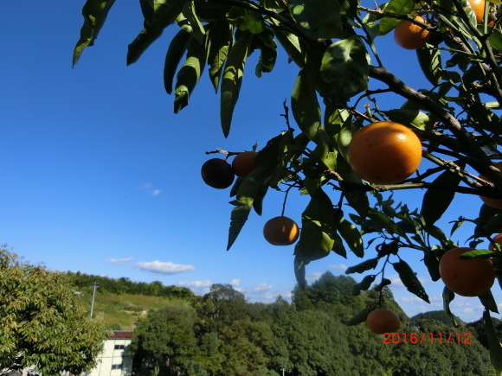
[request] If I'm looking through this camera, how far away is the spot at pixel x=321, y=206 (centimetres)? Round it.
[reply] 54 centimetres
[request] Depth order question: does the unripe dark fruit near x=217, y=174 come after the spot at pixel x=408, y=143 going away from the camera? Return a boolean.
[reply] true
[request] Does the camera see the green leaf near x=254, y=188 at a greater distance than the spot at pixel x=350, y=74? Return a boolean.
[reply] true
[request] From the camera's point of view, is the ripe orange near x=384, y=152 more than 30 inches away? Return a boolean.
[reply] false
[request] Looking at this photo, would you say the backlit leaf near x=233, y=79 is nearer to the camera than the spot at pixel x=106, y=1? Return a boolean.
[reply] false
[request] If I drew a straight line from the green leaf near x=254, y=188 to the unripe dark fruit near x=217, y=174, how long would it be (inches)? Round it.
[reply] 9 inches
